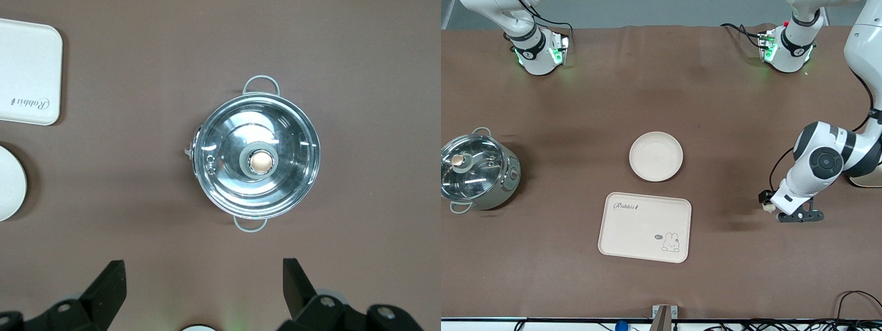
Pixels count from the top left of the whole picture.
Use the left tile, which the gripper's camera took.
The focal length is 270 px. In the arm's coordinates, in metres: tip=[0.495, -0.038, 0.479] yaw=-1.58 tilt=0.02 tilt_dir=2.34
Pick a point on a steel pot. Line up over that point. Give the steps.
Steel pot: at (256, 163)
Spot straight below the gripper: (217, 172)
Offset right in the picture ≈ 0.069 m
Offset up in the picture ≈ 0.027 m
Picture right, in the arm's axes = (cos(yaw), sin(yaw)) = (cos(-1.58), sin(-1.58)) = (-0.009, -1.000)
Picture up, in the arm's axes = (-sin(yaw), cos(yaw)) = (1.000, -0.009)
Move = offset right · picture right + offset up · picture up = 0.069 · (-0.009, -1.000) + 0.027 · (1.000, -0.009) = (0.026, -0.069) m
Goal = tip + move = (0.495, -0.038) + (0.026, -0.069) = (0.521, -0.107) m
Distance to move = √(0.026² + (-0.069)²) = 0.074 m
Already lined up (within 0.02 m)? 0.074 ≥ 0.02, so no
